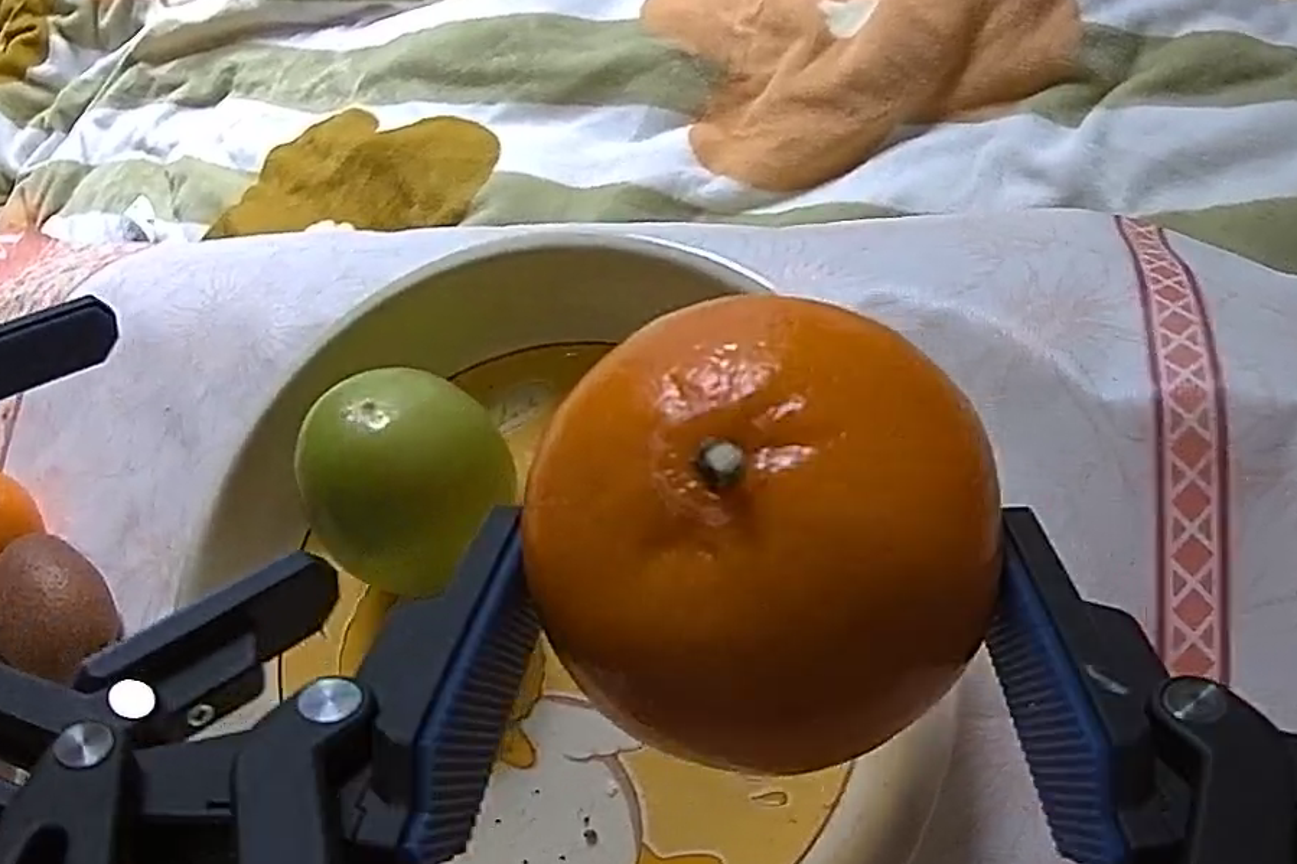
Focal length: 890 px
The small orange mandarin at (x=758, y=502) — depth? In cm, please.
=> approx. 8.5 centimeters
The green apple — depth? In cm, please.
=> approx. 17.5 centimeters
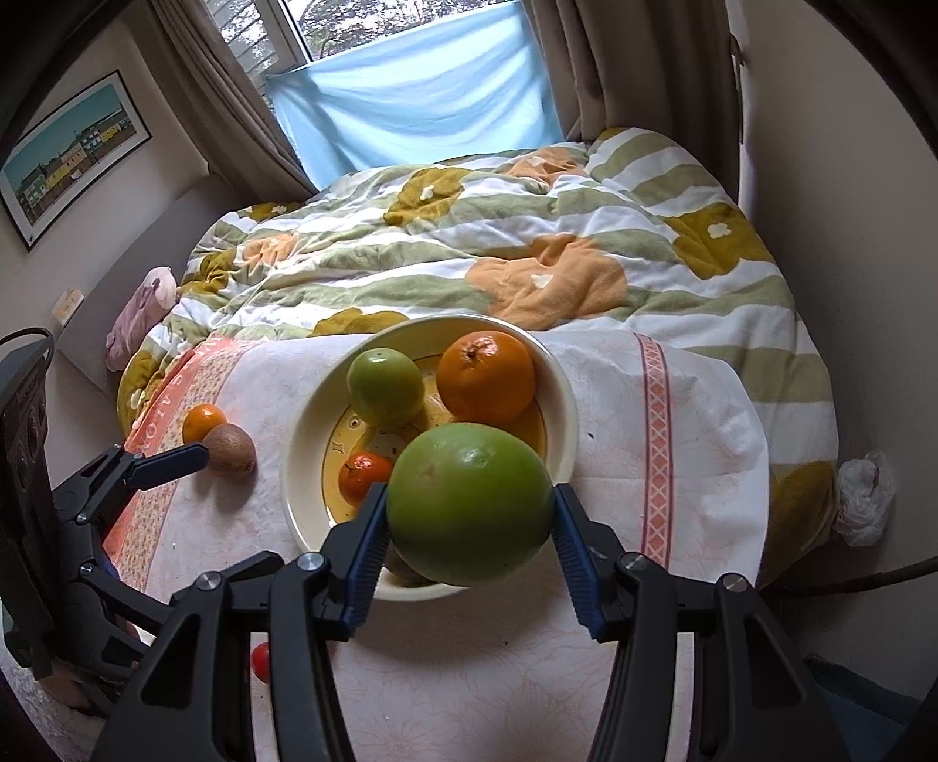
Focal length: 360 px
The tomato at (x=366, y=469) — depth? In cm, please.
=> approx. 20.3 centimeters
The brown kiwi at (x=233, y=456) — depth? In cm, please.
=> approx. 25.3 centimeters
